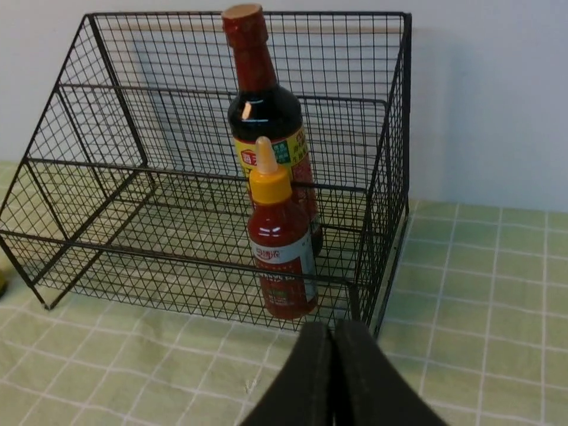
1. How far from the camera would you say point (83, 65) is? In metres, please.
0.695 m
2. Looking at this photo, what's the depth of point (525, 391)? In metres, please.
0.438 m
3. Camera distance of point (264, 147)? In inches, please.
16.3 in
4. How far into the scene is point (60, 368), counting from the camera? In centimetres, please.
54.9 cm
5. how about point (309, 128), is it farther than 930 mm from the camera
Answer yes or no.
no
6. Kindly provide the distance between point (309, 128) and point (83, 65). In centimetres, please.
29.9 cm
